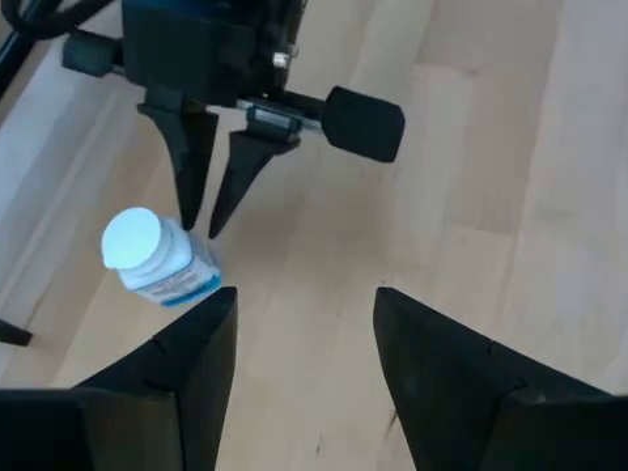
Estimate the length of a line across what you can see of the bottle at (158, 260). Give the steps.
Real size ≈ 5.0 cm
Edges: (128, 291), (188, 231)
Apparent size = sqrt((188 - 128)^2 + (291 - 231)^2) = 85 px
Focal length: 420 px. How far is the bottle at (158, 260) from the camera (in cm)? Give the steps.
Depth = focal length * real size / apparent size = 420 * 5.0 / 85 = 24.7 cm
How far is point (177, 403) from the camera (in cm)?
6.3
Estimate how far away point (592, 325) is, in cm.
23.8
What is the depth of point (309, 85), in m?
0.359
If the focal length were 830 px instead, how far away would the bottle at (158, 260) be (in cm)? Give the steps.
Depth = focal length * real size / apparent size = 830 * 5.0 / 85 = 48.8 cm
